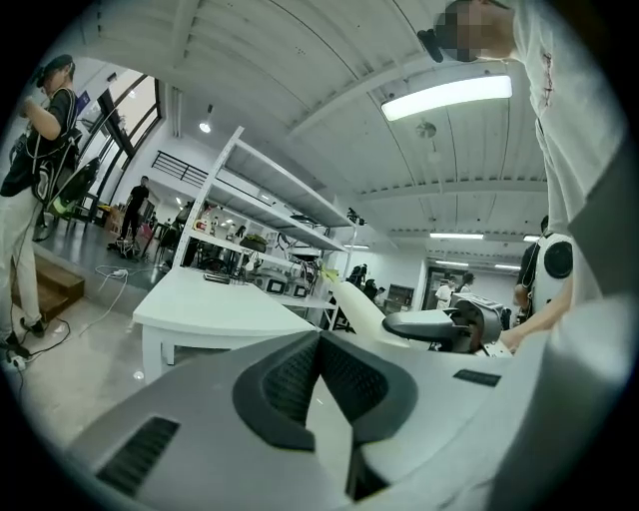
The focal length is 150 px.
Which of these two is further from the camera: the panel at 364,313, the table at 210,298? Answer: The table.
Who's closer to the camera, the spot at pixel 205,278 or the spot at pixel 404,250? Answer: The spot at pixel 205,278.
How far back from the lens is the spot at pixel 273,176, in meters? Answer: 1.44 meters.
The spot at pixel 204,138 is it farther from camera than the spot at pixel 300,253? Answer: Yes.
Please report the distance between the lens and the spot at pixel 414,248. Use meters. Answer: 4.52 meters.
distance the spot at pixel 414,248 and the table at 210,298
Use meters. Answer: 5.46 meters.
